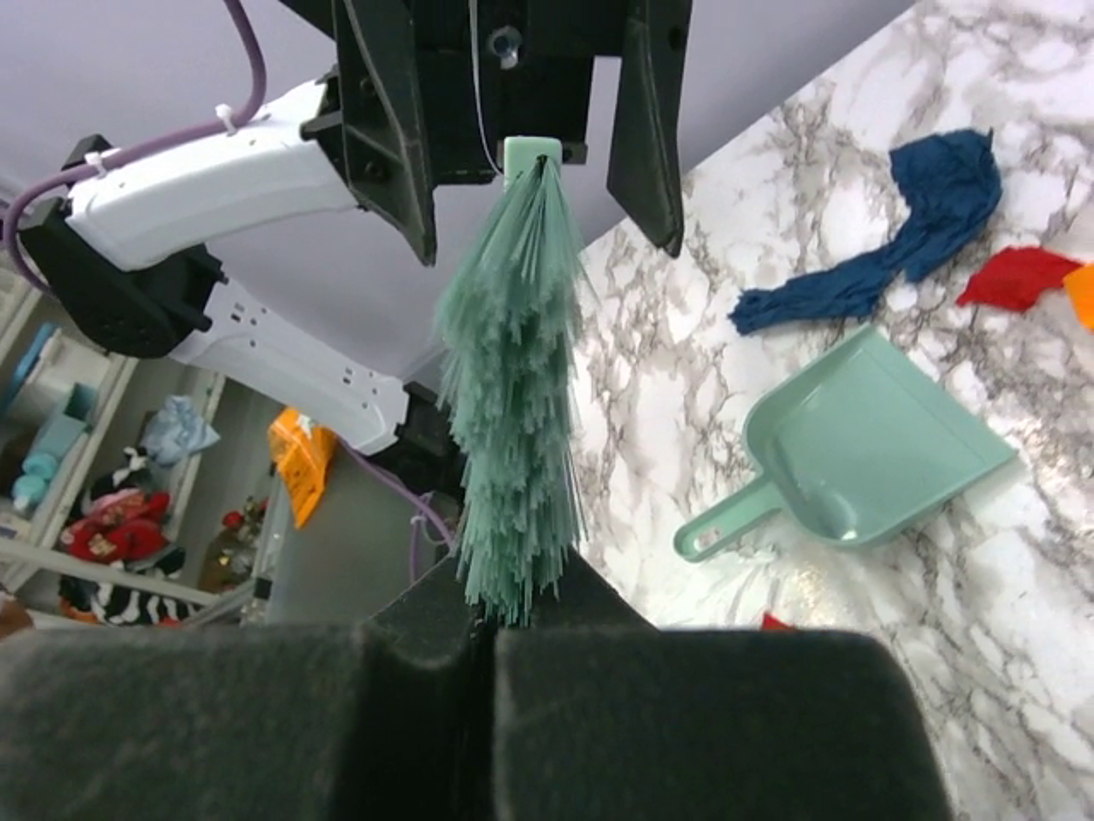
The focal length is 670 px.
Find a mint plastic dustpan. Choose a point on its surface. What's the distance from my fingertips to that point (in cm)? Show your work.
Where the fingertips would meet: at (524, 503), depth ≈ 14.9 cm
Mint plastic dustpan: at (860, 445), depth ≈ 45.9 cm
Ahead = object depth − fingertip depth = 45.9 − 14.9 = 31.0 cm
Right of the fingertips ≈ 21.8 cm
Down from the fingertips ≈ 0.2 cm
Straight-line distance = √(ahead² + right² + down²) = √(31.0² + 21.8² + 0.2²) = 37.9 cm
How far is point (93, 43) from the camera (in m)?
0.627
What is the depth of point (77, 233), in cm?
41.2
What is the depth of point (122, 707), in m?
0.032
